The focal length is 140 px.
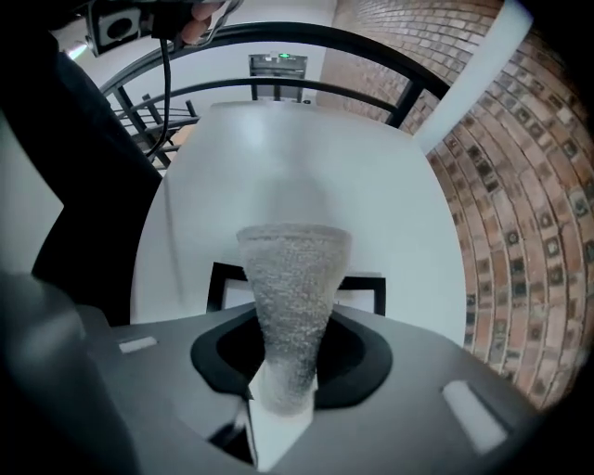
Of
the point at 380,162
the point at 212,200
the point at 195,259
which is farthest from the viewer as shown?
the point at 380,162

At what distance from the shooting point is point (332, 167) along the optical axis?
8.30 inches

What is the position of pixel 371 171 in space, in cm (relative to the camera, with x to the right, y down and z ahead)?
(13.5, -11.4, 22.1)

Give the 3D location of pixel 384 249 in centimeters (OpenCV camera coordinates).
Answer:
(12.2, 2.0, 17.4)

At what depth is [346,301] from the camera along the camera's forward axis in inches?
5.78

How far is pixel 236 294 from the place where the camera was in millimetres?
138

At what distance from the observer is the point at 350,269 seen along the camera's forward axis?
16.0 centimetres

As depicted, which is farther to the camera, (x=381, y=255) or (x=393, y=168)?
(x=393, y=168)

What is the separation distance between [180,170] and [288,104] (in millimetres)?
304

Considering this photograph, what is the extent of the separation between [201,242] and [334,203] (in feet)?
0.59

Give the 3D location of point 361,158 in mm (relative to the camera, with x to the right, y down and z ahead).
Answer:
(122, -143, 229)

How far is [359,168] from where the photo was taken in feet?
0.72

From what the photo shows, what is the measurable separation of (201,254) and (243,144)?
0.20 m

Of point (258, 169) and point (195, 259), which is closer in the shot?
point (195, 259)

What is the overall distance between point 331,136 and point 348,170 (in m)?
0.09

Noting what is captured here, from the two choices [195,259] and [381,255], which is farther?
[381,255]

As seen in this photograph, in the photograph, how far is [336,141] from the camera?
0.24m

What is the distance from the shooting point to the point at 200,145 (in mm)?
207

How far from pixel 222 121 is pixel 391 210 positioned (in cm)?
38.5

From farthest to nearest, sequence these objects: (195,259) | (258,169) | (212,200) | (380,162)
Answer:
(380,162)
(258,169)
(212,200)
(195,259)

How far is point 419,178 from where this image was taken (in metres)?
0.24

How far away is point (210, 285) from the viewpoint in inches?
5.43

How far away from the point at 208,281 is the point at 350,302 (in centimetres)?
16.4
